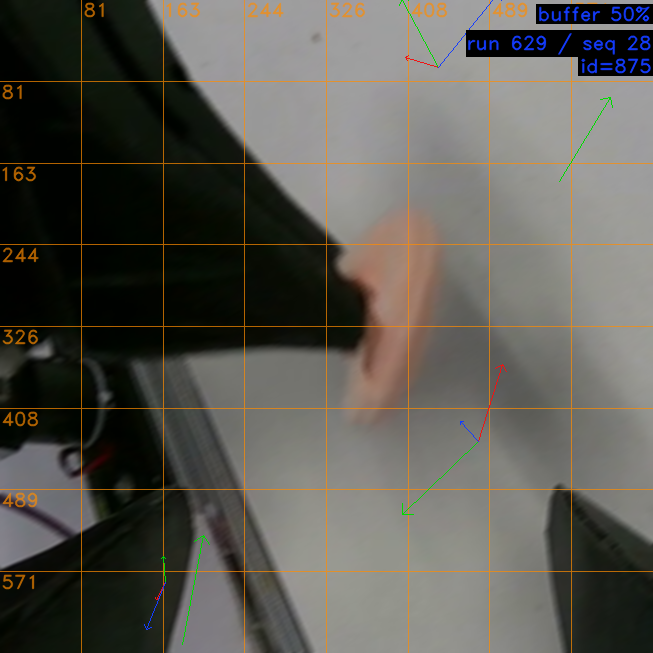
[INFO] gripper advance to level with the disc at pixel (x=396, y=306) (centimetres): 4.7
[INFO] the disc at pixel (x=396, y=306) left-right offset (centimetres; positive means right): 0.5
